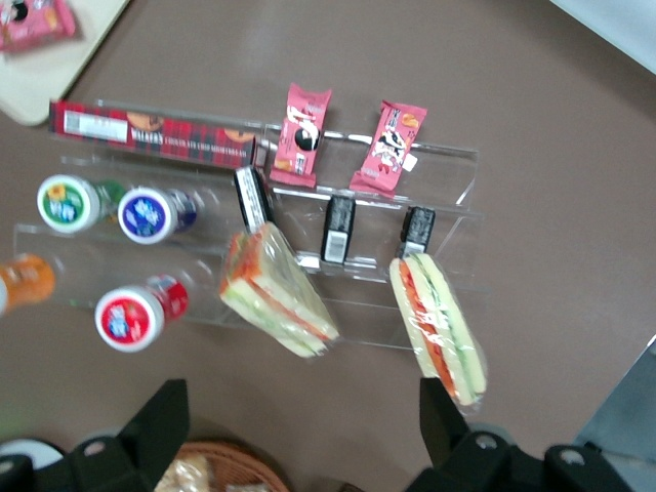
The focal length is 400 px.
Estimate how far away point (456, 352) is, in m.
0.342
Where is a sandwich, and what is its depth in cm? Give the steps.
Position in the image: (443, 342)
Edge pixels: (406, 258), (469, 404)
Size in the image = sqrt((469 - 406)^2 + (404 - 258)^2) = 159 px
Physical size ≈ 14.6 cm
Distance = focal length * physical size / size in the image = 400 * 14.6 / 159 = 36.7 cm
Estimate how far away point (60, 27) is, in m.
0.509
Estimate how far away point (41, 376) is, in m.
0.600
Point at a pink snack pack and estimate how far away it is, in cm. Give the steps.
Position in the image: (305, 107)
Edge pixels: (292, 183), (308, 92)
Size in the image = sqrt((308 - 292)^2 + (183 - 92)^2) = 92 px
Physical size ≈ 11.3 cm
Distance = focal length * physical size / size in the image = 400 * 11.3 / 92 = 49.1 cm
